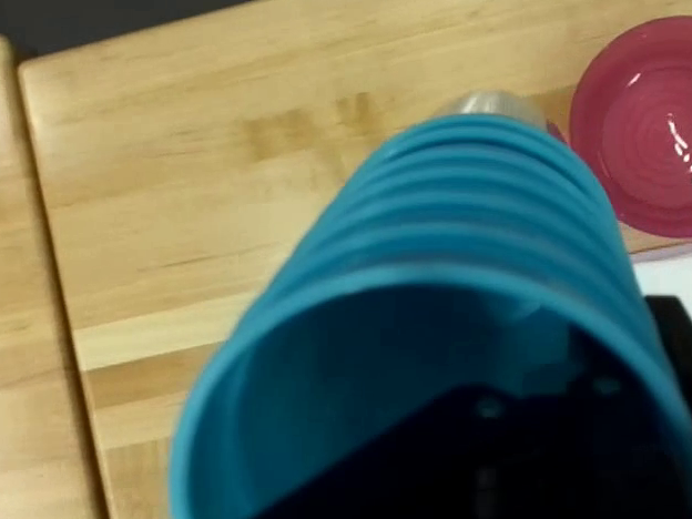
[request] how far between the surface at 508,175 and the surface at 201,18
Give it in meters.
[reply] 0.434 meters
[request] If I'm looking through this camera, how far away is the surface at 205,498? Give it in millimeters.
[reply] 144 millimeters
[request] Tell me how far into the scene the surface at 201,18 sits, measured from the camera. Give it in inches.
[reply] 21.6 inches
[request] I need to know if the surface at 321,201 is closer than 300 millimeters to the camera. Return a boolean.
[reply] False
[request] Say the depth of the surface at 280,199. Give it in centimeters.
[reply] 53.1 centimeters
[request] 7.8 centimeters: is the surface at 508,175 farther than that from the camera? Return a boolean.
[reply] True
